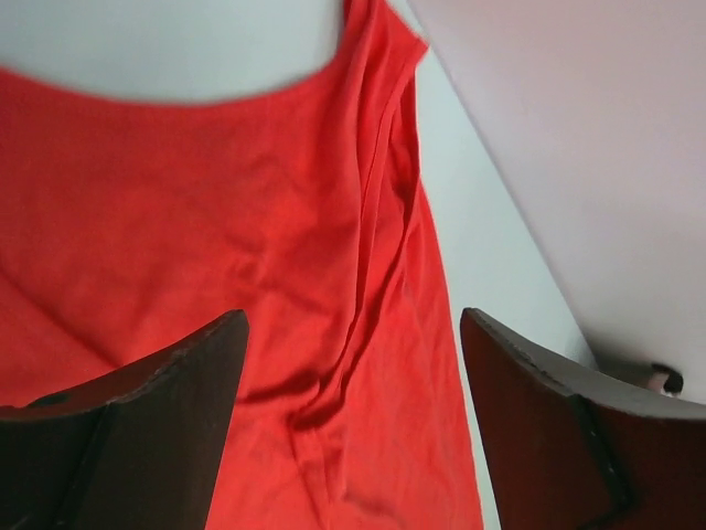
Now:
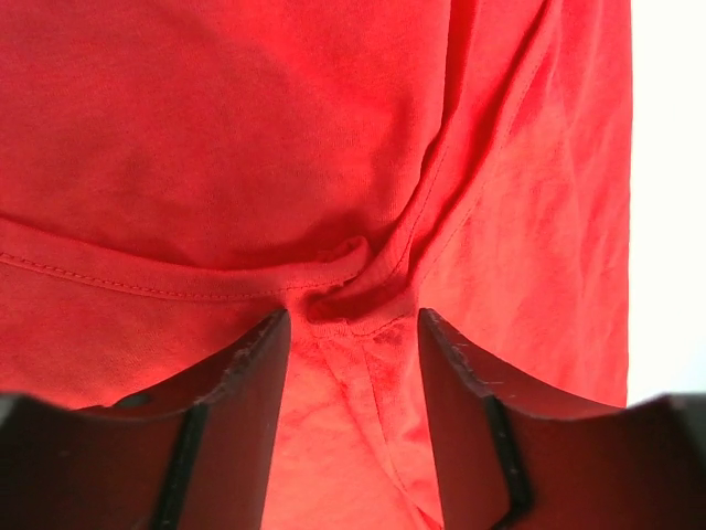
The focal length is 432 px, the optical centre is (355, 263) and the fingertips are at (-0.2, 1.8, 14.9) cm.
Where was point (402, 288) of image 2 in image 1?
[339, 403]
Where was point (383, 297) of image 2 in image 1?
[330, 409]
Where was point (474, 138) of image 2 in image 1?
[370, 314]
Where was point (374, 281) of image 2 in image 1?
[324, 400]
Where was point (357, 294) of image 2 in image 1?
[316, 409]
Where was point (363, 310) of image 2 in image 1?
[322, 419]
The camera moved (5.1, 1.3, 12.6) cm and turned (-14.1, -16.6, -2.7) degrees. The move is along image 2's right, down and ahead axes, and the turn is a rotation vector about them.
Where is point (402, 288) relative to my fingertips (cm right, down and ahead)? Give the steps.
Same point in image 1: (339, 403)
Lens distortion: small
Corrected for the turn = (339, 403) rotated by (14.1, 16.6, 2.7) degrees = (461, 296)
Shift in x = 461 - 402 = 59 px
Pixels from centre = 461 - 355 = 106 px
Depth = (focal length * move right - pixels from centre * move ahead) / shift = (432 * 5.1 - 106 * 12.6) / 59 = (2203.2 - 1335.6) / 59 = 867.6 / 59 = 14.7 cm
Right of the camera = (x - centre x) * depth / focal length = (402 - 355) * 14.7 / 432 = 1.6 cm
Down from the camera = (y - centre y) * depth / focal length = (288 - 263) * 14.7 / 432 = 0.9 cm
From the fingertips = (right, down, depth) - fingertips = (1.6, 0.9, 14.7) - (-0.2, 1.8, 14.9) = (1.8, -0.9, -0.2) cm
Is that point where the fingertips would close? yes
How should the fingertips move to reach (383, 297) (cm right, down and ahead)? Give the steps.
Same point in image 1: (330, 409)
Lens distortion: small
Corrected for the turn = (330, 409) rotated by (14.1, 16.6, 2.7) degrees = (451, 301)
Shift in x = 451 - 383 = 68 px
Pixels from centre = 451 - 355 = 96 px
Depth = (focal length * move right - pixels from centre * move ahead) / shift = (432 * 5.1 - 96 * 12.6) / 68 = (2203.2 - 1209.6) / 68 = 993.6 / 68 = 14.6 cm
Right of the camera = (x - centre x) * depth / focal length = (383 - 355) * 14.6 / 432 = 0.9 cm
Down from the camera = (y - centre y) * depth / focal length = (297 - 263) * 14.6 / 432 = 1.1 cm
From the fingertips = (right, down, depth) - fingertips = (0.9, 1.1, 14.6) - (-0.2, 1.8, 14.9) = (1.1, -0.7, -0.3) cm
Is that point where the fingertips would close? yes
